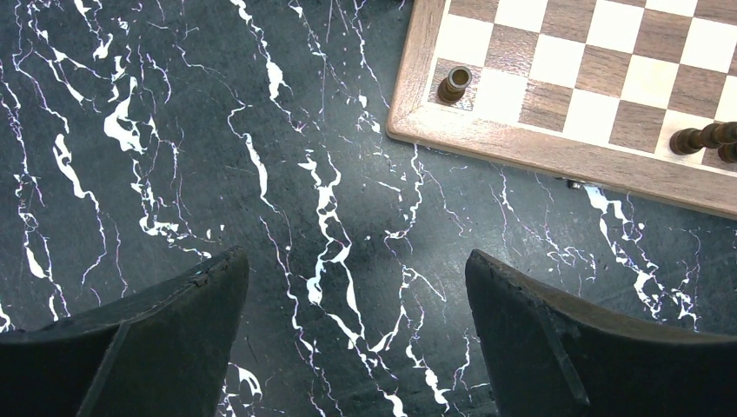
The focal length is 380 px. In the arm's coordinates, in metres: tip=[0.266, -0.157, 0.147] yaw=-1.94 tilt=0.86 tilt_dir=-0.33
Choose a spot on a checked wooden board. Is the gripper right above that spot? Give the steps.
Checked wooden board: pixel (602, 73)
Spot straight below the gripper: (365, 232)
Error right in the image ≈ 0.157 m
Error up in the image ≈ 0.108 m
Image right, in the arm's axes = (cos(yaw), sin(yaw)) = (cos(-1.94), sin(-1.94)) = (-0.361, -0.933)
Image up, in the arm's axes = (-sin(yaw), cos(yaw)) = (0.933, -0.361)
Move = error right × image right + error up × image up = 0.157 × (-0.361, -0.933) + 0.108 × (0.933, -0.361) = (0.044, -0.185) m
New position = tip + move = (0.266, -0.157) + (0.044, -0.185) = (0.310, -0.342) m
Distance to move = √(0.044² + (-0.185)²) = 0.190 m
Lined up (within 0.02 m)? 0.190 ≥ 0.02, so no
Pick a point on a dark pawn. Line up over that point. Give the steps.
Dark pawn: pixel (689, 141)
Spot straight below the gripper: (365, 232)
Error right in the image ≈ 0.204 m
Error up in the image ≈ 0.061 m
Image right, in the arm's axes = (cos(yaw), sin(yaw)) = (cos(-1.94), sin(-1.94)) = (-0.361, -0.933)
Image up, in the arm's axes = (-sin(yaw), cos(yaw)) = (0.933, -0.361)
Move = error right × image right + error up × image up = 0.204 × (-0.361, -0.933) + 0.061 × (0.933, -0.361) = (-0.017, -0.212) m
New position = tip + move = (0.266, -0.157) + (-0.017, -0.212) = (0.249, -0.369) m
Distance to move = √((-0.017)² + (-0.212)²) = 0.213 m
Already lined up (within 0.02 m)? 0.213 ≥ 0.02, so no
